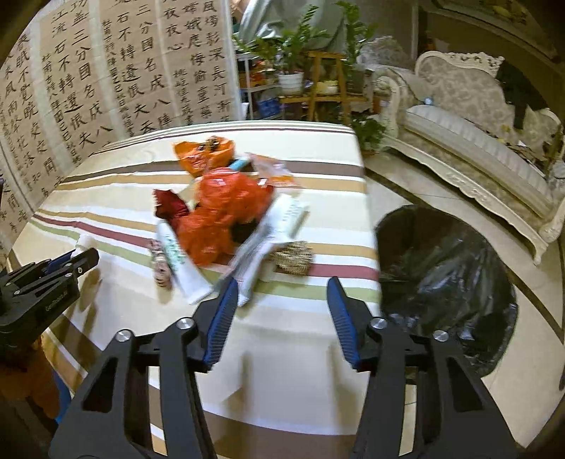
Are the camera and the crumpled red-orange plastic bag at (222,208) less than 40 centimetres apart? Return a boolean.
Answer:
True
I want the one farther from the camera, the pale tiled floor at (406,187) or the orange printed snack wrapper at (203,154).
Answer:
pale tiled floor
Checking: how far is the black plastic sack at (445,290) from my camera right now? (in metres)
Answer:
0.271
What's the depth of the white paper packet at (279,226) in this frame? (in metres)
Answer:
0.190
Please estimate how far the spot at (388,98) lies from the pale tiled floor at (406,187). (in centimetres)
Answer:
68.3
